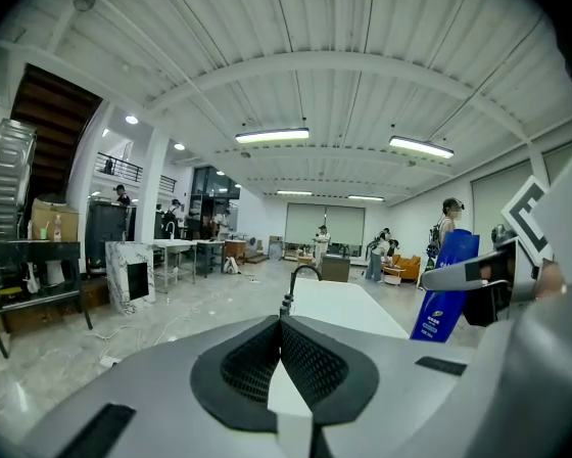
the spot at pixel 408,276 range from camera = 3.78 meters.
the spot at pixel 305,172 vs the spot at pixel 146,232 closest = The spot at pixel 146,232.
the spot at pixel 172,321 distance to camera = 1.24 meters.
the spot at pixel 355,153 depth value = 2.81 meters.
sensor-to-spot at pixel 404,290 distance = 3.10 meters.
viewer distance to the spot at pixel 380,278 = 3.90 meters.
